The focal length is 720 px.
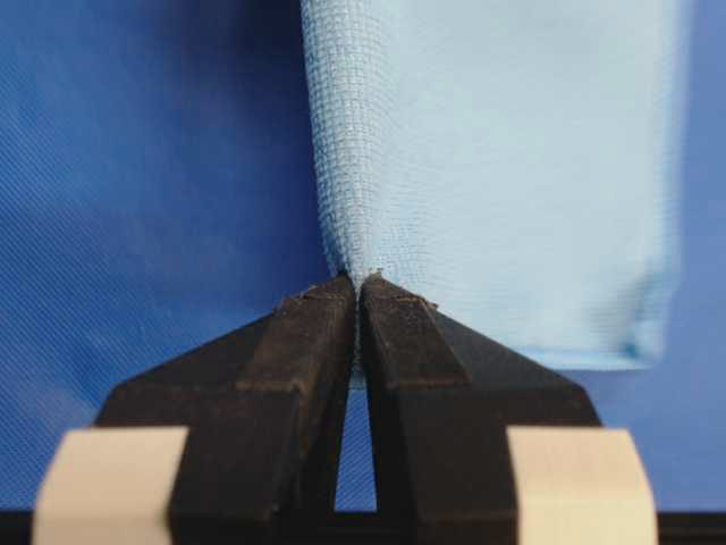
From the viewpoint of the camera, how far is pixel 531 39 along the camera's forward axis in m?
0.22

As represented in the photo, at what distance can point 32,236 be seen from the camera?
217mm

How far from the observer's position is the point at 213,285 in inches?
8.82

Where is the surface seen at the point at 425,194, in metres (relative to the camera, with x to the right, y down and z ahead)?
(0.023, -0.022, 0.220)

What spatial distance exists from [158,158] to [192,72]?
2.9 centimetres

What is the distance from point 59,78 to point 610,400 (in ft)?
0.66

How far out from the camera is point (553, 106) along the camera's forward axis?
0.749 feet

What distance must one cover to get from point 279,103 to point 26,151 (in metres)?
0.08

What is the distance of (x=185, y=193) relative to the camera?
8.77 inches

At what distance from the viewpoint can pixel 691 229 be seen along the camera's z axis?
24.0 centimetres

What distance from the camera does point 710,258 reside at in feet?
0.79

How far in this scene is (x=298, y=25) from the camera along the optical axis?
8.96 inches

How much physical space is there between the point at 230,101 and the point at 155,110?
0.076 ft

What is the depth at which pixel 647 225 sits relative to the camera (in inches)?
9.31

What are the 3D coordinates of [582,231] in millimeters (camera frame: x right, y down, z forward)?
(75, -12, 232)

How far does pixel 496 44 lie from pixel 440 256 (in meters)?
0.07

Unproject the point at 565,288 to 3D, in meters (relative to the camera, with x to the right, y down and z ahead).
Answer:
(0.069, 0.007, 0.232)
